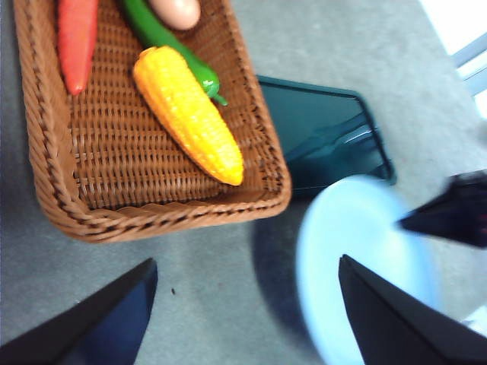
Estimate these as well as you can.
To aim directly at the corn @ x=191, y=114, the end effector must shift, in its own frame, up.
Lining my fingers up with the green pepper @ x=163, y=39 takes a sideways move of 83mm to the left.
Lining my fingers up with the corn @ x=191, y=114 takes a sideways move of 50mm to the left.
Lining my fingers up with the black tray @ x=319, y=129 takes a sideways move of 97mm to the right.
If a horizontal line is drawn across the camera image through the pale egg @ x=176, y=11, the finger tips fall below it.
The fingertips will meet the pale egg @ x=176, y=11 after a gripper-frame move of 75mm to the left, 111mm up and 286mm forward.
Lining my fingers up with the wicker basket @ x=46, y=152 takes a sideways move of 123mm to the left.
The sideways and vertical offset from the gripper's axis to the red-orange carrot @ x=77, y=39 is 138mm to the left and 82mm up.
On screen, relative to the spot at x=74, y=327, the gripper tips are higher.
